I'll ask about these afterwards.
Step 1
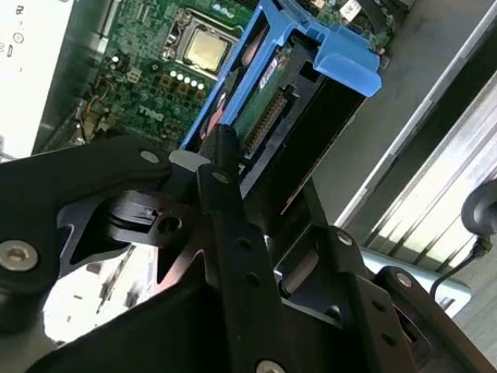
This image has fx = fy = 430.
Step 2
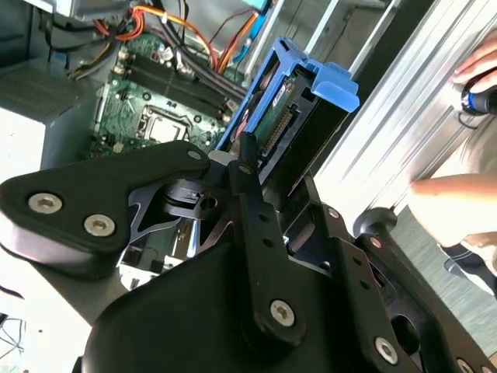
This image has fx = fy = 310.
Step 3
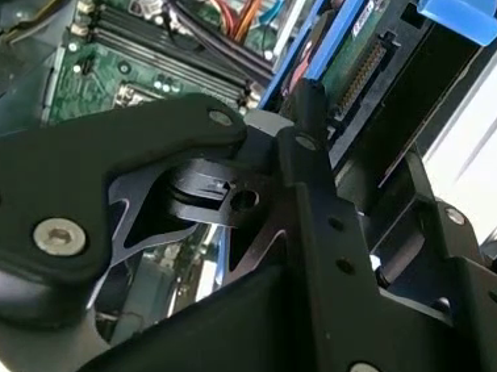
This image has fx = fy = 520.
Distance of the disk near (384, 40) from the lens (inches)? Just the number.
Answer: 5.0
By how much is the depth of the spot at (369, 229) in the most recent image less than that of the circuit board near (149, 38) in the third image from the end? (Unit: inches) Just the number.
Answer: 10.6
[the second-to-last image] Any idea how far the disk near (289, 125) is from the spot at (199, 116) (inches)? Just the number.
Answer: 12.6
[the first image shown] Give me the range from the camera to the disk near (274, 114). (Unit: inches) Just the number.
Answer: 5.4
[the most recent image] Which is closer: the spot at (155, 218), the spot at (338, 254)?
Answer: spot at (338, 254)
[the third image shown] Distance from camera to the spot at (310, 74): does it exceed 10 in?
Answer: Nope.
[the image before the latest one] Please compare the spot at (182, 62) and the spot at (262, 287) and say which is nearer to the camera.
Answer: spot at (262, 287)
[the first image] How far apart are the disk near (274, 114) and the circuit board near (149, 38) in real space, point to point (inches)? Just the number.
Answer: 12.2
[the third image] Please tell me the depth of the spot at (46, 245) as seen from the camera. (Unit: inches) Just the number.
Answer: 2.8
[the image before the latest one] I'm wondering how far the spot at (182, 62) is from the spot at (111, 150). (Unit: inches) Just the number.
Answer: 7.3
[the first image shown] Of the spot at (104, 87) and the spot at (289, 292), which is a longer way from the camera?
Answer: spot at (104, 87)
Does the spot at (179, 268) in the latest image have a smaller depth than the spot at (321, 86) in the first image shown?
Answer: Nope.
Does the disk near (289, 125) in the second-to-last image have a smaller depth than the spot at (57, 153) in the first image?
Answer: Nope.
